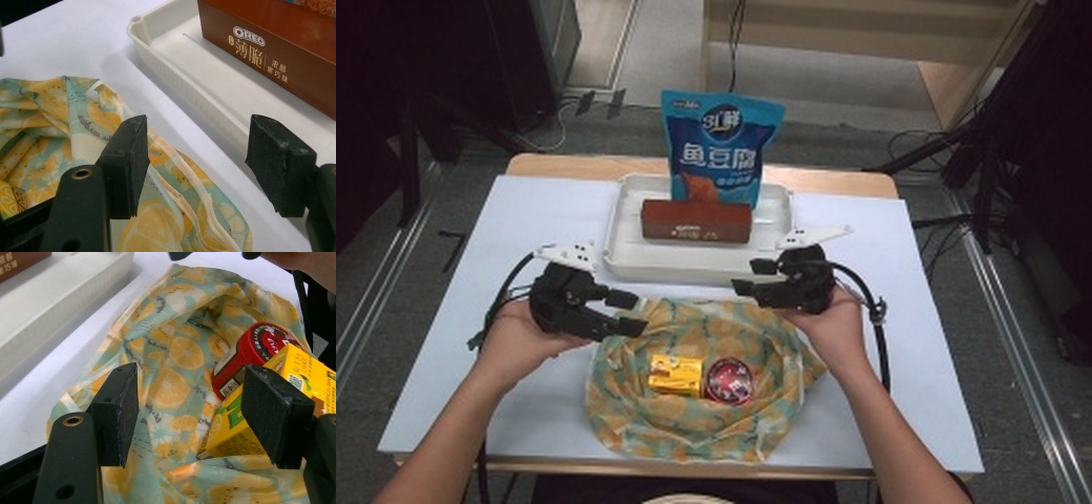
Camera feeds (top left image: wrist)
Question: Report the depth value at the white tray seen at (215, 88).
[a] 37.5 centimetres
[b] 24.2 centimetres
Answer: b

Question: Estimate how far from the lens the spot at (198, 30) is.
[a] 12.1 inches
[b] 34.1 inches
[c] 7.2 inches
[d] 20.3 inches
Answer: a

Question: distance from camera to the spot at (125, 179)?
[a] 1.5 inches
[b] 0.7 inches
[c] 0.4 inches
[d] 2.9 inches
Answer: d

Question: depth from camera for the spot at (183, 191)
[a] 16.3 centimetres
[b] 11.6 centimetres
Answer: a

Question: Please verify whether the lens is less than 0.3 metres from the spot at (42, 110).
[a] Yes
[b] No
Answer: a

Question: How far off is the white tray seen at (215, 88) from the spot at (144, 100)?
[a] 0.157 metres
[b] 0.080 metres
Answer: b

